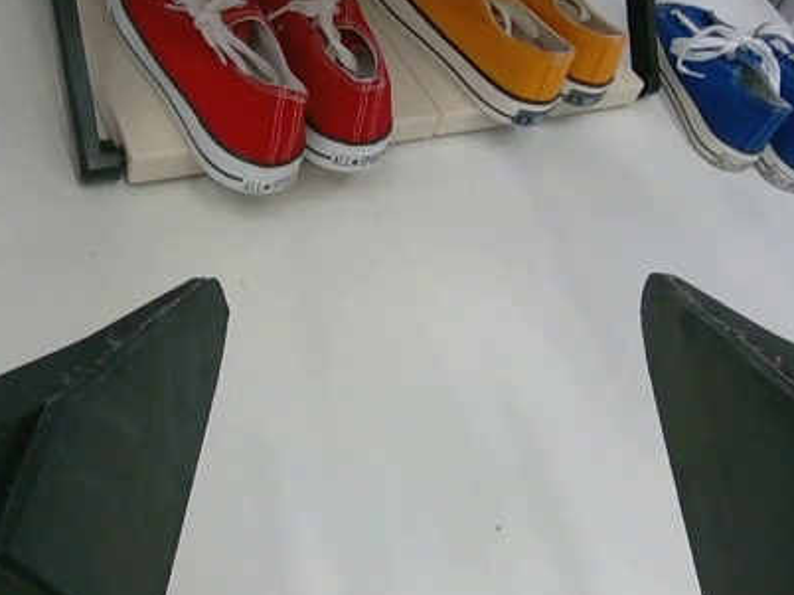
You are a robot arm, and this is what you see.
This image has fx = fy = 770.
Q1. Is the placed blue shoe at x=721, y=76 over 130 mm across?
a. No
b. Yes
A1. a. No

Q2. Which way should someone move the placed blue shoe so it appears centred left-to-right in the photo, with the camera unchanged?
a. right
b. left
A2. b. left

